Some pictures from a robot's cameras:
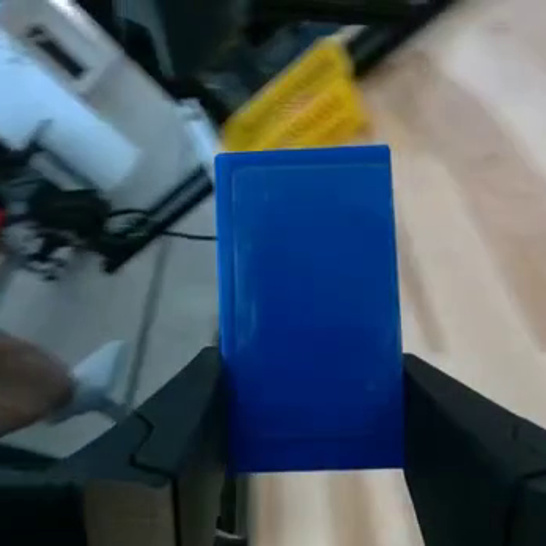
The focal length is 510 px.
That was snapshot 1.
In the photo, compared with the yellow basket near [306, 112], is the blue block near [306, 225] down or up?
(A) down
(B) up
(A)
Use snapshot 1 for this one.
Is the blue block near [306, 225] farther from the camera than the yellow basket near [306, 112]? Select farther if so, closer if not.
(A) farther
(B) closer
(B)
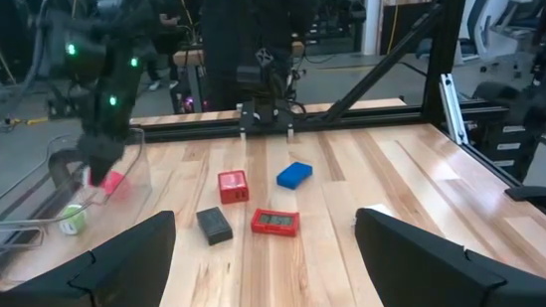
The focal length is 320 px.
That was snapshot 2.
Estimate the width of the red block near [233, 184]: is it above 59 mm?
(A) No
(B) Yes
(A)
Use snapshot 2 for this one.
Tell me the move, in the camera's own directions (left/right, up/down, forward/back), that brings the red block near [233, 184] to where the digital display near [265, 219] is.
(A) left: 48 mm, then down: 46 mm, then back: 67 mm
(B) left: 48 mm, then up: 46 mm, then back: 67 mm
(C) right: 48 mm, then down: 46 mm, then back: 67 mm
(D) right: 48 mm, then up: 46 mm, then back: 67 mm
(C)
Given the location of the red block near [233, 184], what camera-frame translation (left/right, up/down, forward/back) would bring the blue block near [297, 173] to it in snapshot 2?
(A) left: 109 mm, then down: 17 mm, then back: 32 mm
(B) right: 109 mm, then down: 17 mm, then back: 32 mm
(A)
